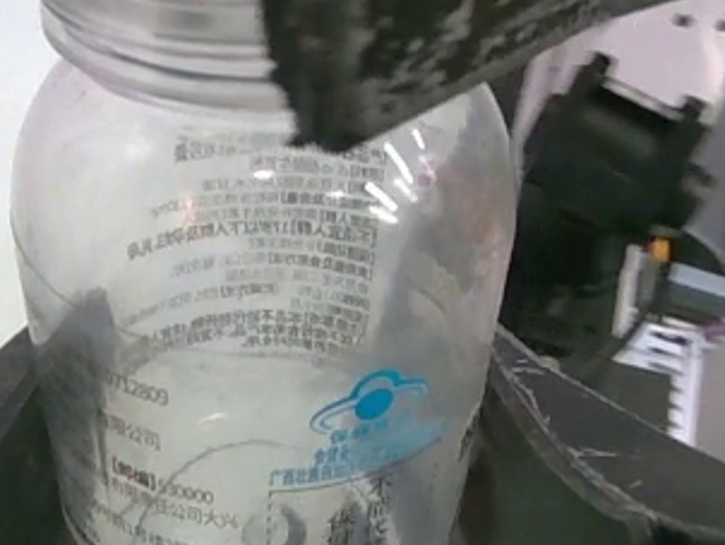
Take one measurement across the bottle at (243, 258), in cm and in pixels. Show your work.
True size ≈ 5.1 cm
Edges: (18, 249), (505, 269)
Apparent size = sqrt((505 - 18)^2 + (269 - 249)^2) = 487 px
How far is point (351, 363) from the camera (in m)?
0.090
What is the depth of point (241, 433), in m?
0.093
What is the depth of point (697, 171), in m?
0.451
